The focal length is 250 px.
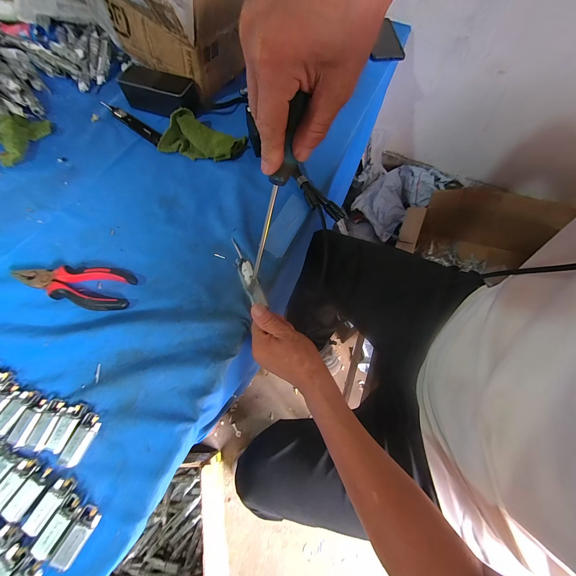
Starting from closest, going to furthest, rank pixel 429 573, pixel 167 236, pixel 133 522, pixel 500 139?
pixel 429 573, pixel 133 522, pixel 167 236, pixel 500 139

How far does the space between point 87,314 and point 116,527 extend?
234 mm

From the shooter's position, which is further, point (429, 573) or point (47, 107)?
point (47, 107)

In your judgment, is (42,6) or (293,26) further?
(42,6)

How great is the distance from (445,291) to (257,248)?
14.04 inches

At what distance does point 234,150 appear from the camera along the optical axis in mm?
433

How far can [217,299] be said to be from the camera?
0.345m

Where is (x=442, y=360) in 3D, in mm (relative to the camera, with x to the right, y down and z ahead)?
(214, 101, 353)

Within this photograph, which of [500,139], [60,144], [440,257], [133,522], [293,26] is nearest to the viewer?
[293,26]

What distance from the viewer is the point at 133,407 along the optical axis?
0.289 meters

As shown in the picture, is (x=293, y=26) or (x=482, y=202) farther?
(x=482, y=202)

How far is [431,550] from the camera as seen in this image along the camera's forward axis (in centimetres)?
21.6

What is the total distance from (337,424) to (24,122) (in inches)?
27.66

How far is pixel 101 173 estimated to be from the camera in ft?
1.398

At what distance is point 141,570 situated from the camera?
0.664 metres

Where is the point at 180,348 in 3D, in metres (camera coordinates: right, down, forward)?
(-0.135, 0.075, 0.318)

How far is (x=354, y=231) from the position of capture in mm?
1010

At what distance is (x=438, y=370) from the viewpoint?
357mm

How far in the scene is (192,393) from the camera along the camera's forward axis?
0.297m

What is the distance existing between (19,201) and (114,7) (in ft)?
1.156

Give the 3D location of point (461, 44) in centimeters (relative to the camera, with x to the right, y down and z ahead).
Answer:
(41.6, -58.4, 61.4)

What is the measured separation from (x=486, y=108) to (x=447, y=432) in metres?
0.870

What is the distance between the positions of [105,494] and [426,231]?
43.52 inches
